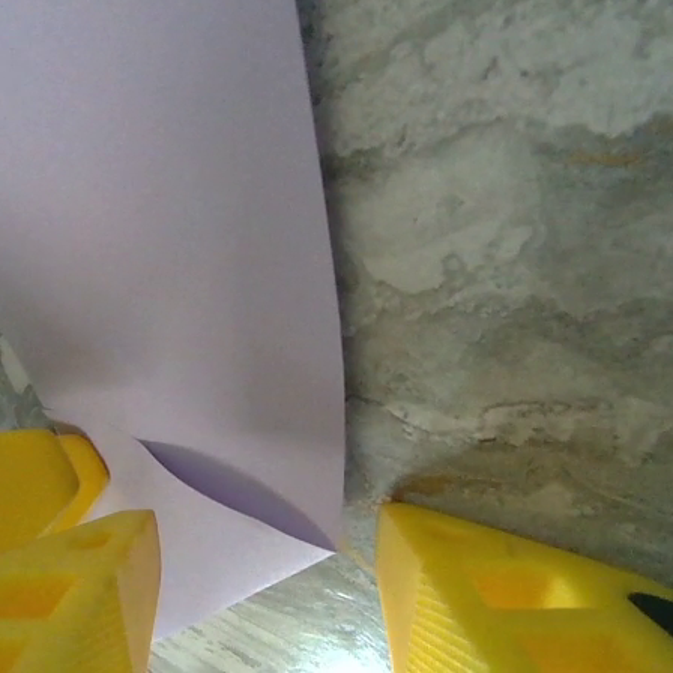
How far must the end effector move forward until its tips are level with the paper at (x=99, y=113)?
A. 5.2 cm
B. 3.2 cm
B.
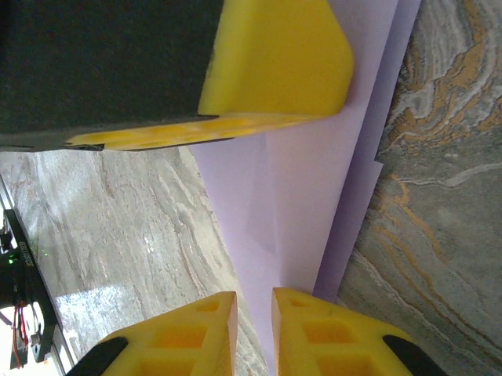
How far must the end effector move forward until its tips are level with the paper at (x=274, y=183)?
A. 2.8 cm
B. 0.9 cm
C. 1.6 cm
A.
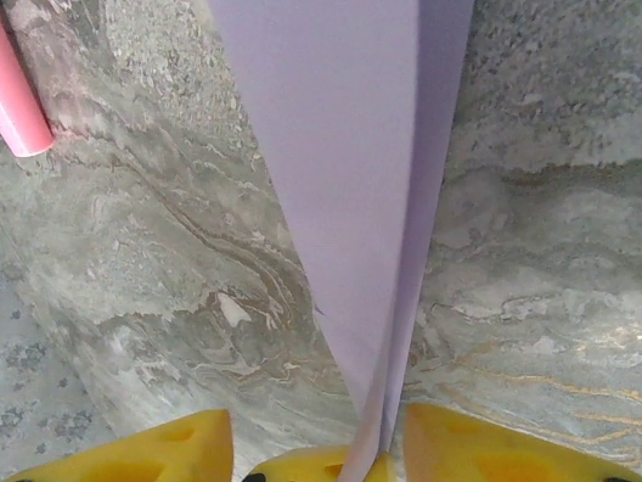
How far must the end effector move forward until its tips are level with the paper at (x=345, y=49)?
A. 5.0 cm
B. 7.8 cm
A.
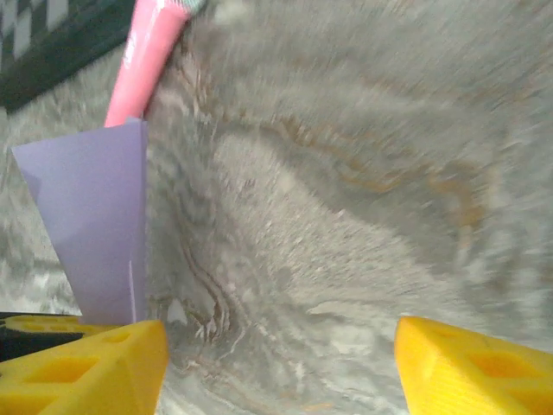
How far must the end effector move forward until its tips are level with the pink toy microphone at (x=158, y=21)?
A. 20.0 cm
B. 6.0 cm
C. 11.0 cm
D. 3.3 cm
A.
